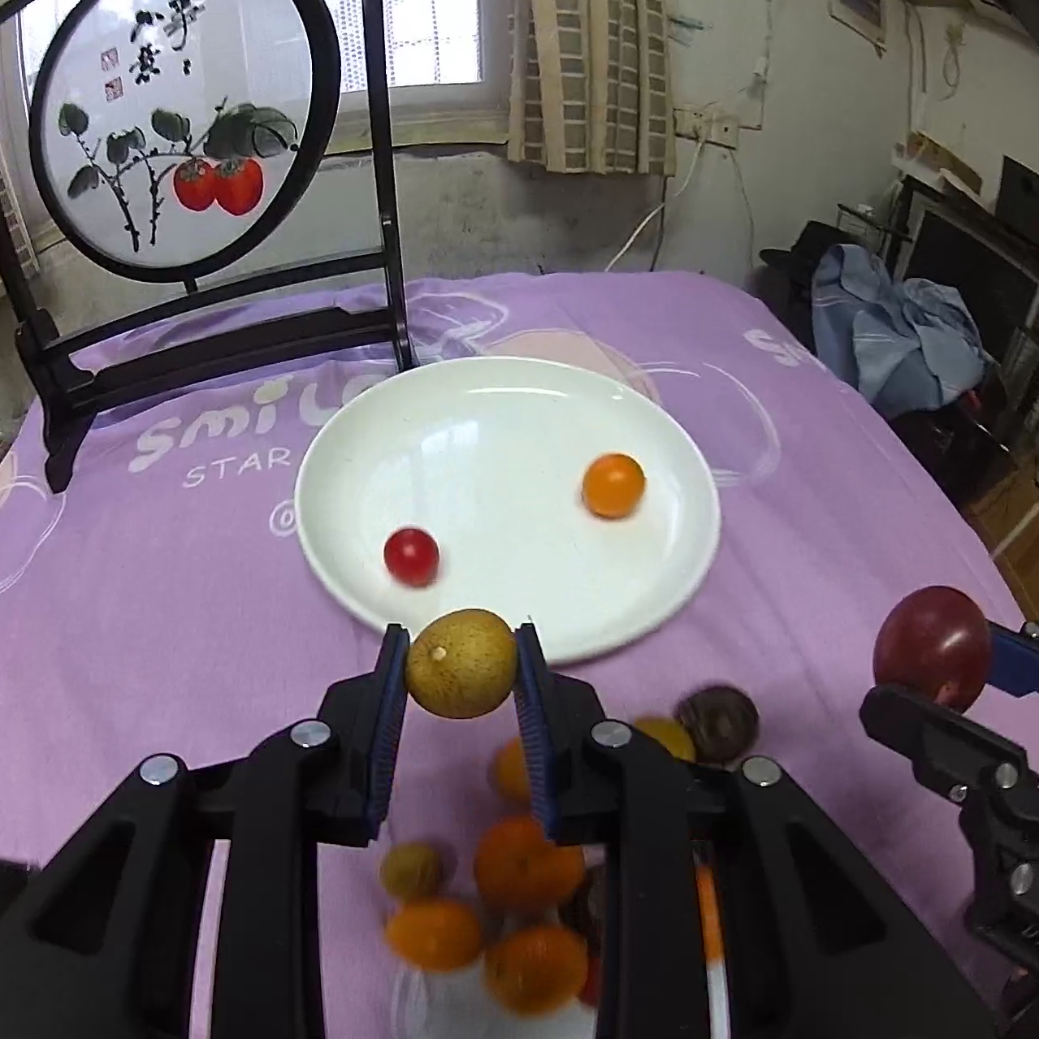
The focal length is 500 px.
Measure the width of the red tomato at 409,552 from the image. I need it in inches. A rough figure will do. ~1 in
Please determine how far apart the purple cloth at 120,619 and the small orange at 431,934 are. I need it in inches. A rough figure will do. ~10 in
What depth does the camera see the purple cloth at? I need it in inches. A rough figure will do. ~10 in
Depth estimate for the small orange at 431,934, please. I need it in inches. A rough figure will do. ~5 in
